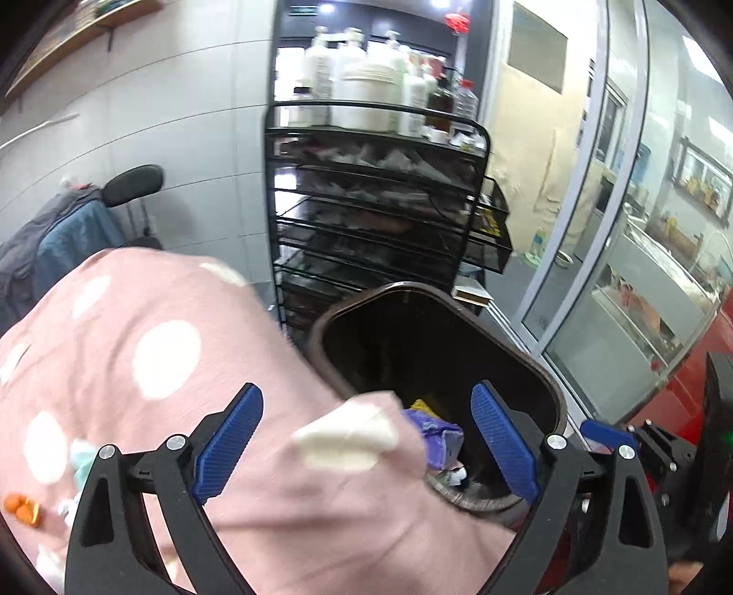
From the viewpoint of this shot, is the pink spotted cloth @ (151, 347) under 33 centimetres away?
Yes.
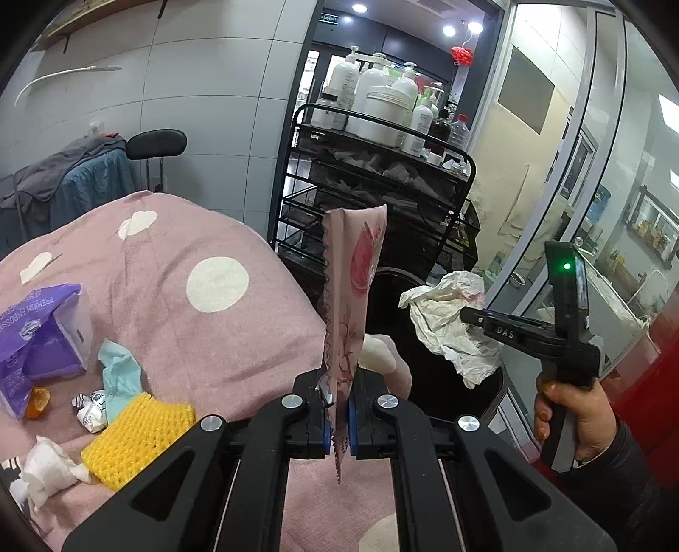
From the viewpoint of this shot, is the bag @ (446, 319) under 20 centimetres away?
No.
